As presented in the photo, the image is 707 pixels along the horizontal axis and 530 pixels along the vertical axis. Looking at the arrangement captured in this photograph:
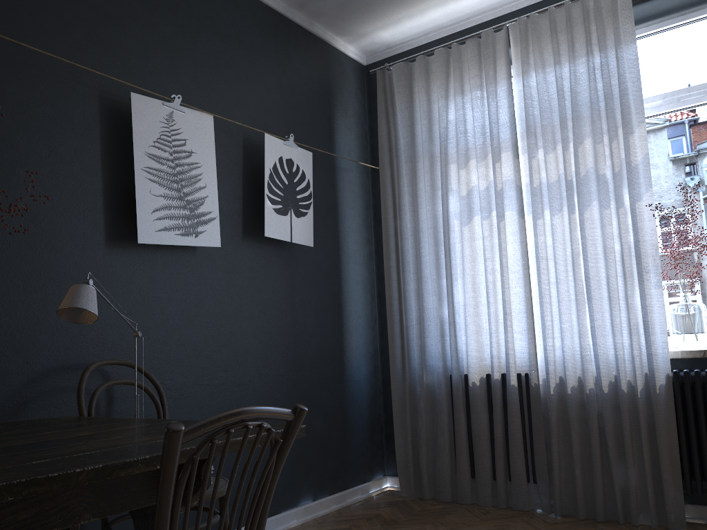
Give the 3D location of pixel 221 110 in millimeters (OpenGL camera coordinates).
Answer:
(-687, 860, -3197)

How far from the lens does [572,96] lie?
10.9ft

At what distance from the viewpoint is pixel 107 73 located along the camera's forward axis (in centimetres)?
266

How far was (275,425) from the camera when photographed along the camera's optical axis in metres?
1.59

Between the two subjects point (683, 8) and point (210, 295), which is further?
point (683, 8)

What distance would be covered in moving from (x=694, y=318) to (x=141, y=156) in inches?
108

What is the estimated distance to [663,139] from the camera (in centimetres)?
343

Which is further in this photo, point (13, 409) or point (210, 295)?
point (210, 295)

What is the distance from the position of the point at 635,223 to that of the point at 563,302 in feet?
1.76

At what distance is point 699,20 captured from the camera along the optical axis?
133 inches

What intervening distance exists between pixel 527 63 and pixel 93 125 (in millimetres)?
2353

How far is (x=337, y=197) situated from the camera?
3959mm

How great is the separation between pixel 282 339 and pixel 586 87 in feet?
7.05

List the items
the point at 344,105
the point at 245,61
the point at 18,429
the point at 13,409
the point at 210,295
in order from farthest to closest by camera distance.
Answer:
1. the point at 344,105
2. the point at 245,61
3. the point at 210,295
4. the point at 13,409
5. the point at 18,429

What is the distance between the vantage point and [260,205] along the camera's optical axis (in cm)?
336

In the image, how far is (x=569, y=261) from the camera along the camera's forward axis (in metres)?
3.30

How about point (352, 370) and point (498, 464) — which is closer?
point (498, 464)

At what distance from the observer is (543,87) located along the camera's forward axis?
341cm

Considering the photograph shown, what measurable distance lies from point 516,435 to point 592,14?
2.33 metres

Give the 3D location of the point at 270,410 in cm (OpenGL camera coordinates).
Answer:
(-15, -25, -111)

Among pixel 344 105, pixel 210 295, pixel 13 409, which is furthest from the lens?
pixel 344 105

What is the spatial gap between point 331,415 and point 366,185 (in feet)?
5.23

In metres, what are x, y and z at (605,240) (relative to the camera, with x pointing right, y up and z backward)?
(1.30, 0.18, -3.16)
